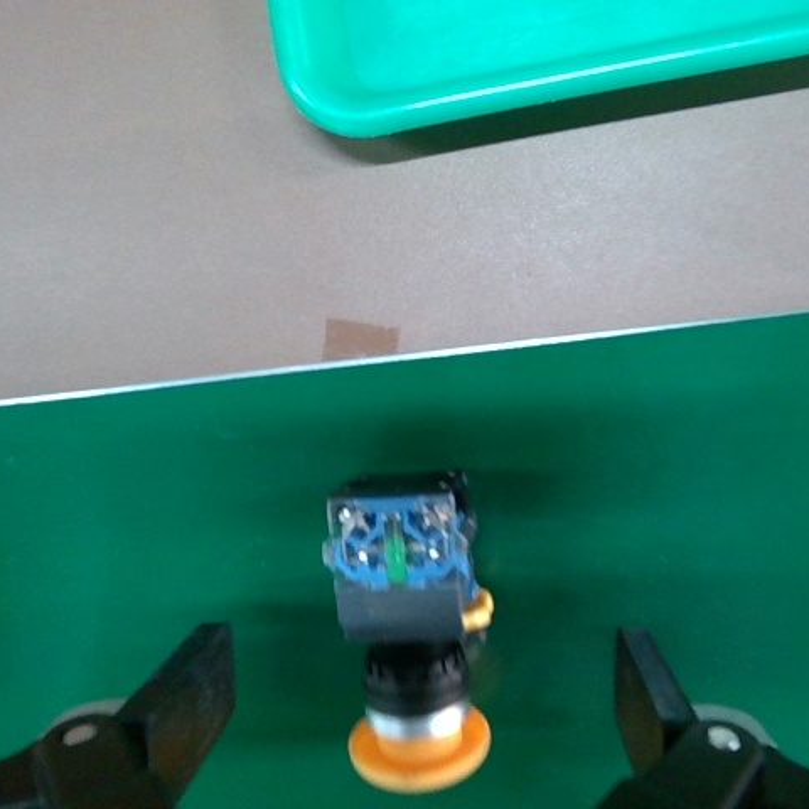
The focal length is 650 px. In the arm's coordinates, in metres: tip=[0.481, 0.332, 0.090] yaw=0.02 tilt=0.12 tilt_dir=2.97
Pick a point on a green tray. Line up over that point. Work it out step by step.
Green tray: pixel (369, 66)
Where the gripper would land: (429, 644)
Gap right in the picture: about -0.035 m
Gap up in the picture: about 0.178 m
Picture right, in the arm's axes = (cos(yaw), sin(yaw)) = (cos(0.02), sin(0.02)) = (1.000, 0.020)
Picture up, in the arm's axes = (-sin(yaw), cos(yaw)) = (-0.020, 1.000)
Move = gap right * picture right + gap up * picture up = -0.035 * (1.000, 0.020) + 0.178 * (-0.020, 1.000) = (-0.039, 0.177) m
Target = tip + move = (0.481, 0.332) + (-0.039, 0.177) = (0.442, 0.509) m
Length of the move = sqrt((-0.039)^2 + 0.177^2) = 0.181 m
Lined up to begin with (within 0.02 m)? 0.181 >= 0.02, so no
